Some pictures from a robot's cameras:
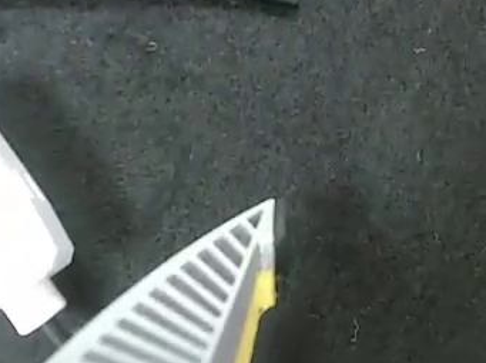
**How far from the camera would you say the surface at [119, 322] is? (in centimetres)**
10.0

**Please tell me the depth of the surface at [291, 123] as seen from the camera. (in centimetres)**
16.6

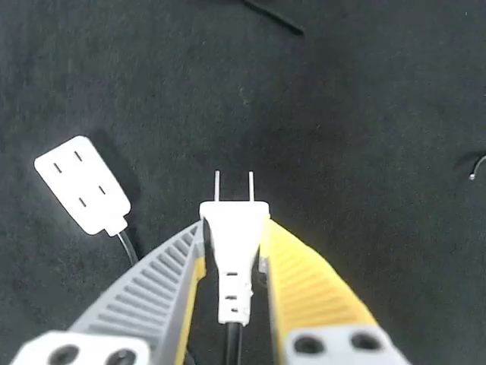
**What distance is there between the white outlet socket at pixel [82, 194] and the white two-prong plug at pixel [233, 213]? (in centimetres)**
10.5

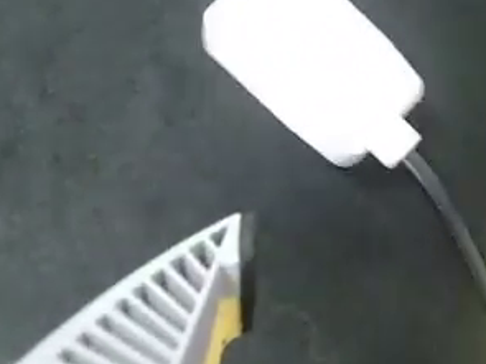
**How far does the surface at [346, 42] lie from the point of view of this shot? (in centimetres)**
18.3

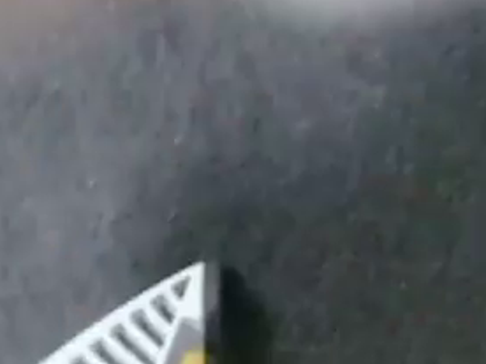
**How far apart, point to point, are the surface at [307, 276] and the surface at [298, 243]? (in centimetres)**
0.5

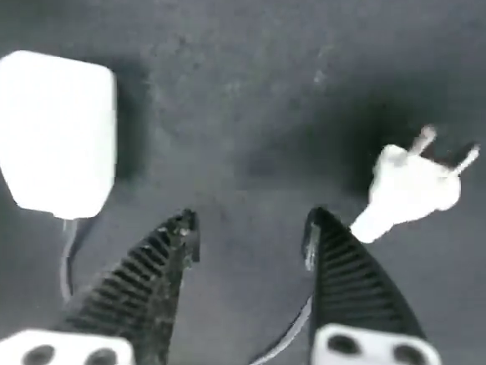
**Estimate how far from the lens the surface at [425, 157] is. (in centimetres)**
12.6

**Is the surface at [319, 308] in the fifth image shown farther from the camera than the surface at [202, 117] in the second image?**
No.

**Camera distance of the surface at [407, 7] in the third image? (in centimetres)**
20.6

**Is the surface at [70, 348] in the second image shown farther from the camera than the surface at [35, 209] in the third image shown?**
No.

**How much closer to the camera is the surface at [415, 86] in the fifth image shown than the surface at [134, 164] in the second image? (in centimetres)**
10.4

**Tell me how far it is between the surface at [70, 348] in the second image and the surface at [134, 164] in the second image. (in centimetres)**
15.3

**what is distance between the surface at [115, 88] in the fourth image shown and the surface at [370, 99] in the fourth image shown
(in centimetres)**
3.9

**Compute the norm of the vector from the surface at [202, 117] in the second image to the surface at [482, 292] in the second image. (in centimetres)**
29.9

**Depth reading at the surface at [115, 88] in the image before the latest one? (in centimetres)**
12.3

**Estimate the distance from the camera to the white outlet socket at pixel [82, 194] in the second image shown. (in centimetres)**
19.2

